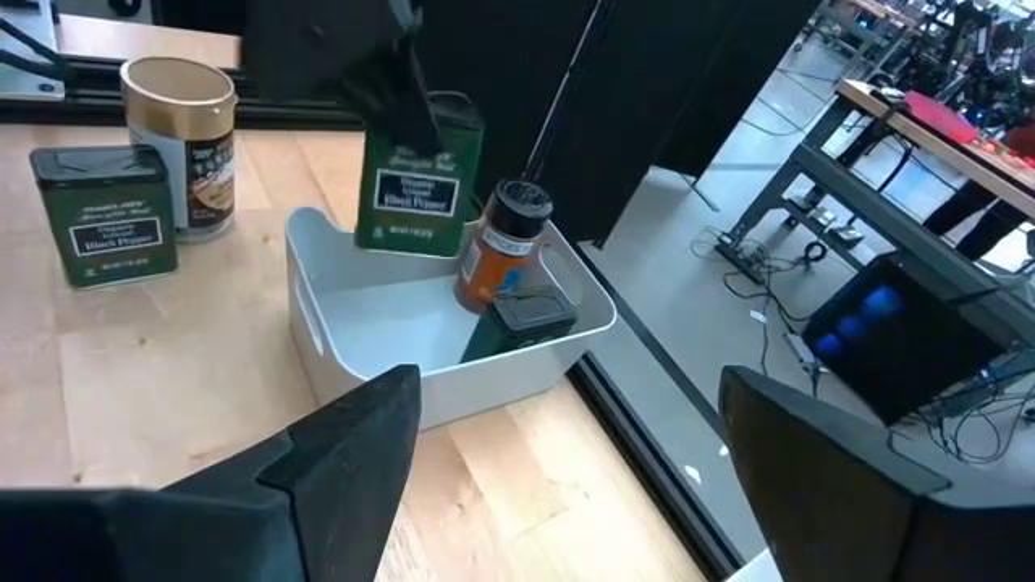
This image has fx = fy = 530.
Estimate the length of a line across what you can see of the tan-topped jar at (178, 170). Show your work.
Real size ≈ 11.3 cm
Edge pixels: (178, 59), (178, 235)
Size in pixels = 235 - 59 = 176 px
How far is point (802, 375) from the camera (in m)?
2.011
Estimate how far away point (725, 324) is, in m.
2.071
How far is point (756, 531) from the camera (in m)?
1.409
